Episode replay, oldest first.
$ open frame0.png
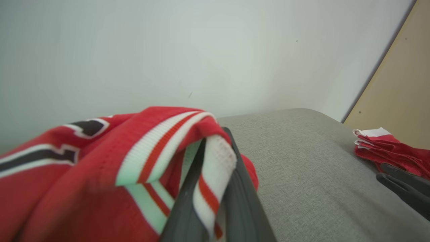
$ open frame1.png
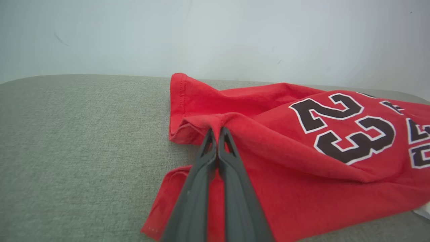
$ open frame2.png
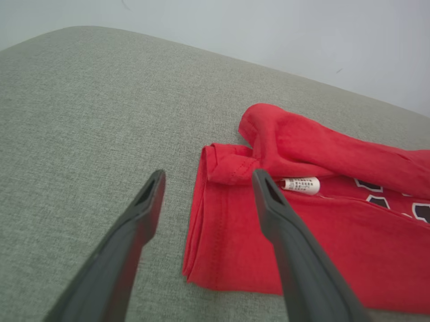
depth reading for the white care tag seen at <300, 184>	15.7 cm
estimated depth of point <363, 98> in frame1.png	18.9 cm
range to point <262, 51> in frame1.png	44.4 cm
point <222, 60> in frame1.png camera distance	44.5 cm
